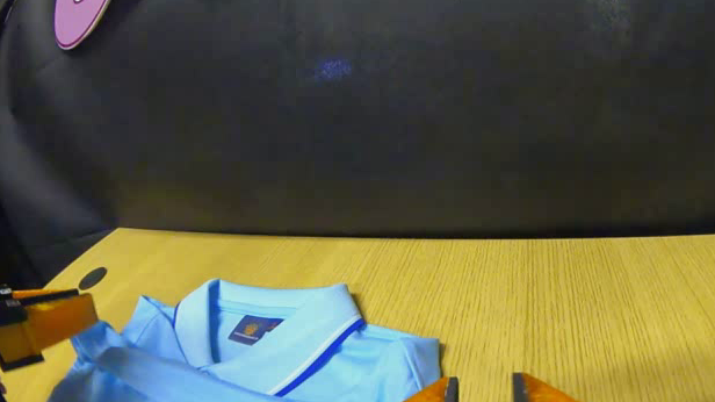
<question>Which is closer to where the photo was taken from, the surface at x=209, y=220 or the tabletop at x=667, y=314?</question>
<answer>the tabletop at x=667, y=314</answer>
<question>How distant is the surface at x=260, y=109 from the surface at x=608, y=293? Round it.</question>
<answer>34 cm</answer>
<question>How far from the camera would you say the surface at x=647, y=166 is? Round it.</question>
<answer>24 cm</answer>
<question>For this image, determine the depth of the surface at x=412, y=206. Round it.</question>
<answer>33 cm</answer>
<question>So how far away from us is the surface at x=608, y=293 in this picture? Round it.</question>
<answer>21 cm</answer>
